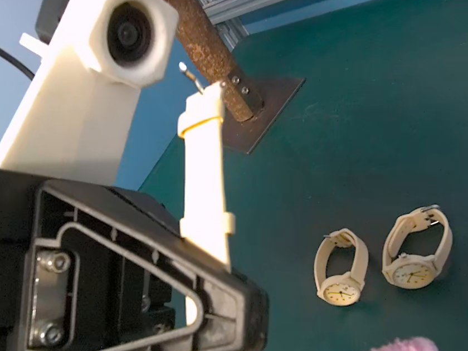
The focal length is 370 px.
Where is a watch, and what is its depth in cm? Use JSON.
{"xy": [406, 271], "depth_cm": 30.0}
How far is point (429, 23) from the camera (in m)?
0.489
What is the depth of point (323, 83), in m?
0.559
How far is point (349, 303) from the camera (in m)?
0.330
